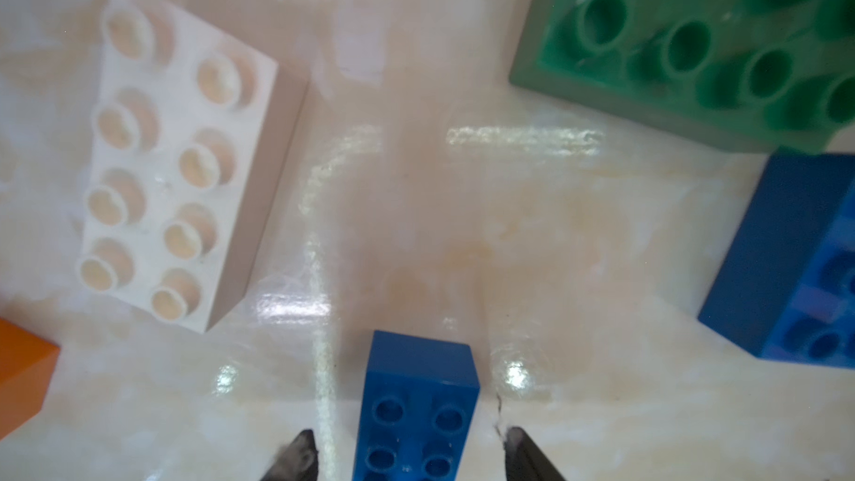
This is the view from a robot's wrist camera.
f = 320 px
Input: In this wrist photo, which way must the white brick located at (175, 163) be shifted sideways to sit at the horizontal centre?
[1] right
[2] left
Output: 1
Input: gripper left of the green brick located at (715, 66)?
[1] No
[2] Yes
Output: 2
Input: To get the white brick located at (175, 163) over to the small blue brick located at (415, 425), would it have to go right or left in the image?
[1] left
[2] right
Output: 2
